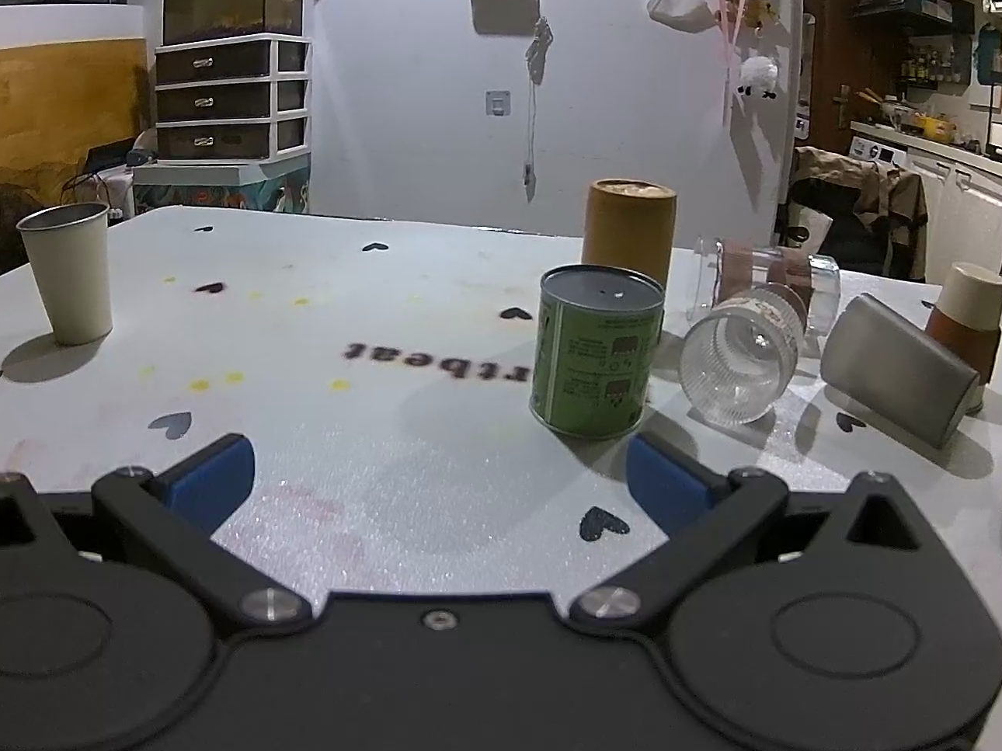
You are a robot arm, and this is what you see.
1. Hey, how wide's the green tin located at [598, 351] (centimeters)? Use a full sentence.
The real width of the green tin located at [598, 351] is roughly 6.5 cm.
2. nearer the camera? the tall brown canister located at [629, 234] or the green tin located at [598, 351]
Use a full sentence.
Out of the tall brown canister located at [629, 234] and the green tin located at [598, 351], closest to the camera is the green tin.
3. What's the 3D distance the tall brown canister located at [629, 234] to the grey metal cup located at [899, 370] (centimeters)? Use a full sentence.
The 3D distance between the tall brown canister located at [629, 234] and the grey metal cup located at [899, 370] comes to 21.6 cm.
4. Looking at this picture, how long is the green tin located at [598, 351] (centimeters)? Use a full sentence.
The estimated length of the green tin located at [598, 351] is 10.2 cm.
